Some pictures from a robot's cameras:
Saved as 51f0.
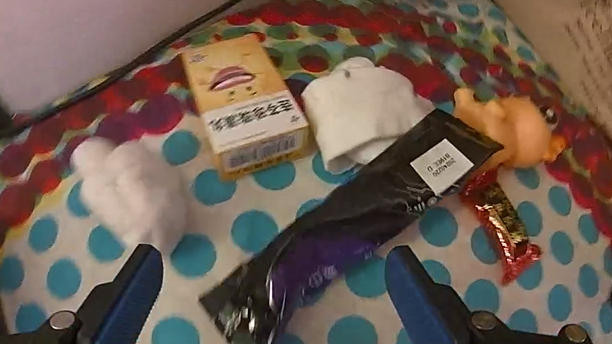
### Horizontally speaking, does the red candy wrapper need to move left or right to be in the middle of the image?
Left.

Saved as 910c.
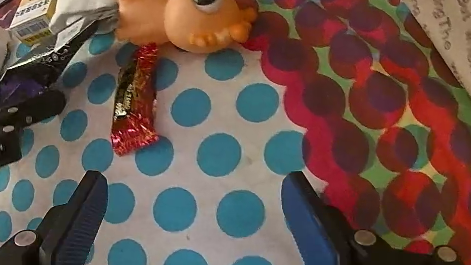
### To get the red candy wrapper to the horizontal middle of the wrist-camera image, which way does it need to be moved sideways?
Right.

